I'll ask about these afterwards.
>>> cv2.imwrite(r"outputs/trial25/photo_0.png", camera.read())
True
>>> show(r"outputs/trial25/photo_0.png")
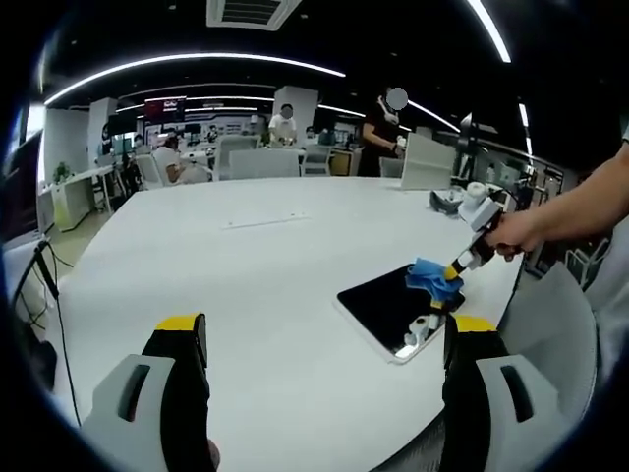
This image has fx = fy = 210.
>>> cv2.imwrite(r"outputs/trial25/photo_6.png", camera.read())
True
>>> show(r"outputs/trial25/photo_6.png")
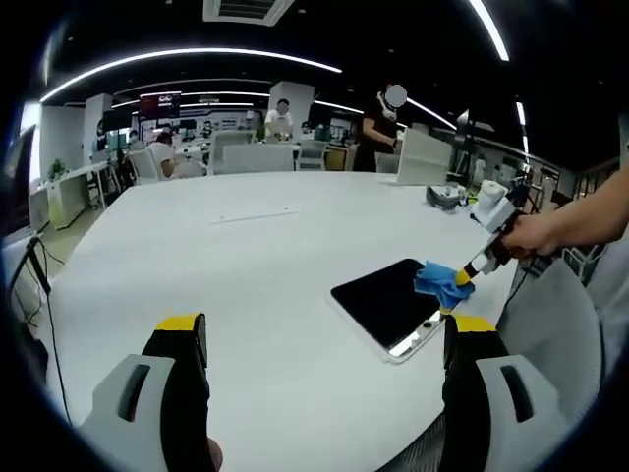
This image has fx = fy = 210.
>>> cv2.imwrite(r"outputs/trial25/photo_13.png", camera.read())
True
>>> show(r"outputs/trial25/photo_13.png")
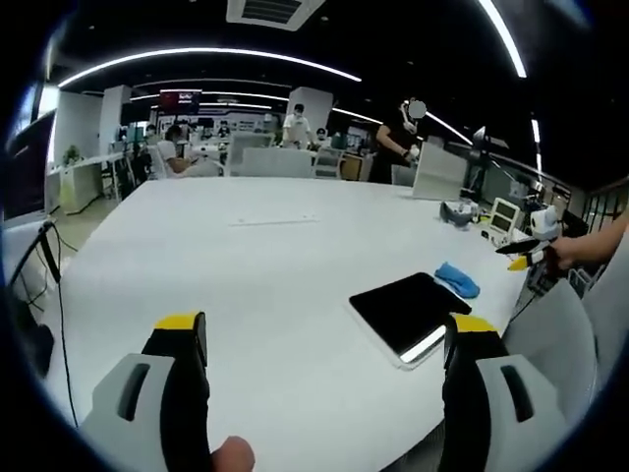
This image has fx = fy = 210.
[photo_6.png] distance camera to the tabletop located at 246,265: 381 mm
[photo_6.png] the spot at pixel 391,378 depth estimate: 201 mm
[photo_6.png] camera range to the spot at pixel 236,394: 164 mm
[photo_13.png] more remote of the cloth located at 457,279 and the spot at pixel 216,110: the spot at pixel 216,110
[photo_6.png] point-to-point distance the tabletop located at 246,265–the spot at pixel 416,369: 339 mm
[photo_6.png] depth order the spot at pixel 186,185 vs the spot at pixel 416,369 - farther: the spot at pixel 186,185
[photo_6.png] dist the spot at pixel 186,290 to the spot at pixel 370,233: 461 mm
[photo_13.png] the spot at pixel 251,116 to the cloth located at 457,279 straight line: 5659 mm
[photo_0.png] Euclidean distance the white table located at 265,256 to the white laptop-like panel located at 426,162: 1256 mm
